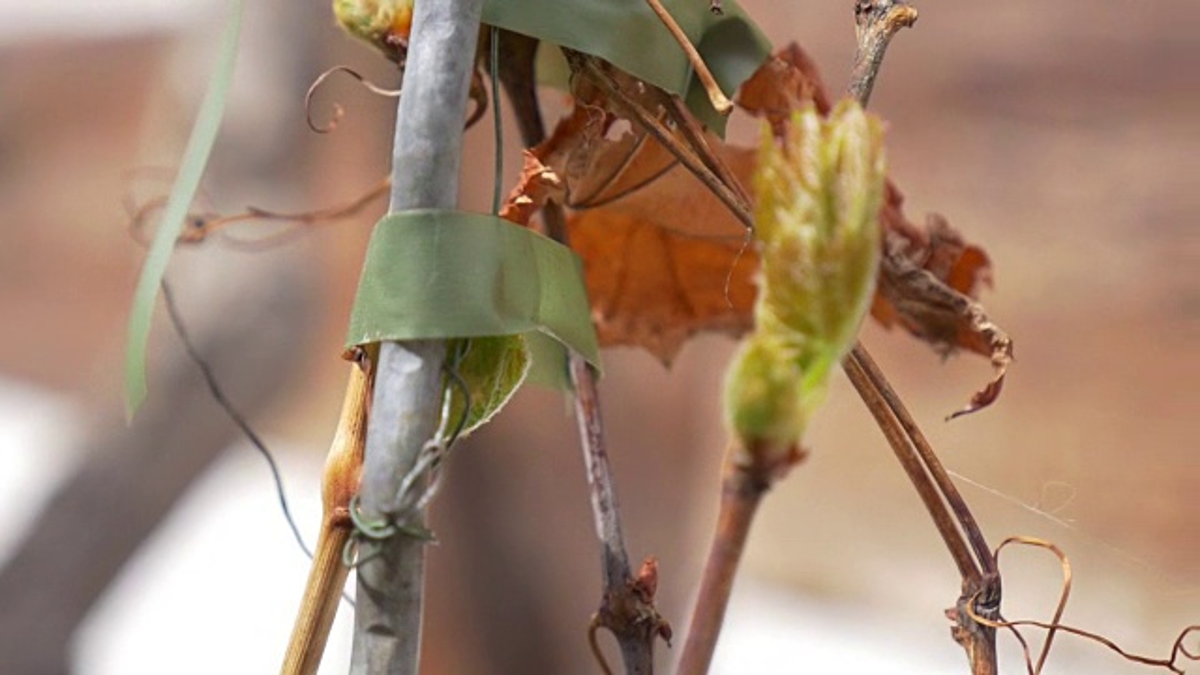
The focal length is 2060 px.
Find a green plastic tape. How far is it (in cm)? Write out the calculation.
Location: (475, 287)
Opposite edges: (364, 263), (589, 314)
Apparent span = √((589 − 364)² + (314 − 263)²) = 231 px
Real span ≈ 2.9 cm
Depth = focal length × real span ÷ apparent span = 2060 × 2.9 ÷ 231 = 25.9 cm
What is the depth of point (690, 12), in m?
0.284
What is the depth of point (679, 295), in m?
0.375
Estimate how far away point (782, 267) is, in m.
0.205
